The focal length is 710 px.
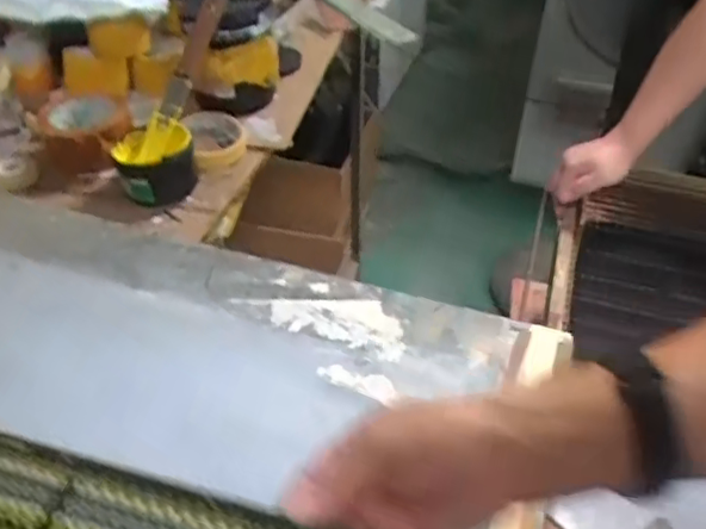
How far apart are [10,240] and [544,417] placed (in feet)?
1.801

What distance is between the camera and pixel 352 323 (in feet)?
2.090

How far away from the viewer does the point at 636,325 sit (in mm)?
1010

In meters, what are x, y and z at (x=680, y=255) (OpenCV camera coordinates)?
(0.425, -0.012, 0.922)

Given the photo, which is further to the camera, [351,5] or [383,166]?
[383,166]

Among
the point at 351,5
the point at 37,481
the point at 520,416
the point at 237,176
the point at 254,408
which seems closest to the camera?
the point at 520,416

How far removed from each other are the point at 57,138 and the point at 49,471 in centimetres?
52.1

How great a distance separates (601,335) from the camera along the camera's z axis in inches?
40.19

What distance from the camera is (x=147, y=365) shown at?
1.926 ft

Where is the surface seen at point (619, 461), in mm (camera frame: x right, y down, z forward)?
(135, 100, 360)

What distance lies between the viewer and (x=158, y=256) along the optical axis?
70.0 cm

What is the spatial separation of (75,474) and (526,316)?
954 mm

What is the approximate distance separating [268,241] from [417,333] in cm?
85.5

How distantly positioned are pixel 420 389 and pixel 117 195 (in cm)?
44.7

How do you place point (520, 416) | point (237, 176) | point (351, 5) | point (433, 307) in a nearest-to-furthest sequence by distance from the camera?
point (520, 416)
point (433, 307)
point (237, 176)
point (351, 5)

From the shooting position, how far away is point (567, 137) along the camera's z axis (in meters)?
1.519

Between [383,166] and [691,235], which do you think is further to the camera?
[383,166]

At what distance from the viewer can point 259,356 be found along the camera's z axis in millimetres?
603

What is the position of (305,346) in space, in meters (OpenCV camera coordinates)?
(-0.041, 0.071, 0.619)

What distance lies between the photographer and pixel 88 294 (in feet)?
2.107

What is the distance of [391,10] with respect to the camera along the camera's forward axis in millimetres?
2487

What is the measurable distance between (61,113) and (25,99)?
0.435 feet

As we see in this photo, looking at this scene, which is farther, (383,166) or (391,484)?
(383,166)
